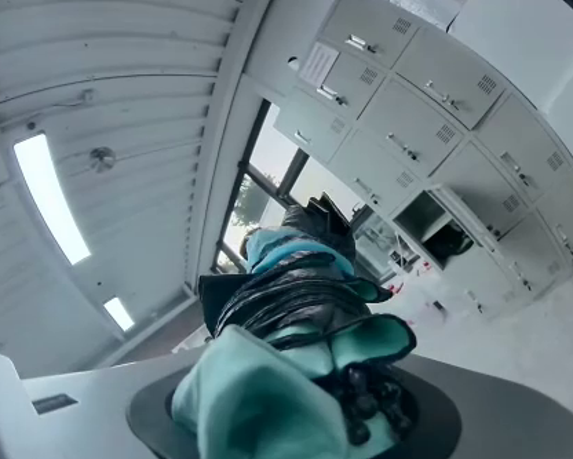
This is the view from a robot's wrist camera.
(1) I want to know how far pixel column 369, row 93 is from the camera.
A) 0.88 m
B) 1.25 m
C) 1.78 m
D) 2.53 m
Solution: A) 0.88 m
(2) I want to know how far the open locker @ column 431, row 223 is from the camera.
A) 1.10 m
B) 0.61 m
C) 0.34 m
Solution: A) 1.10 m
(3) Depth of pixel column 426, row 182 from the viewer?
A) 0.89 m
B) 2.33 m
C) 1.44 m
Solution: A) 0.89 m
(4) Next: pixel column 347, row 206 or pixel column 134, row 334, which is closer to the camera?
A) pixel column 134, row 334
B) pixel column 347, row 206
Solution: B) pixel column 347, row 206
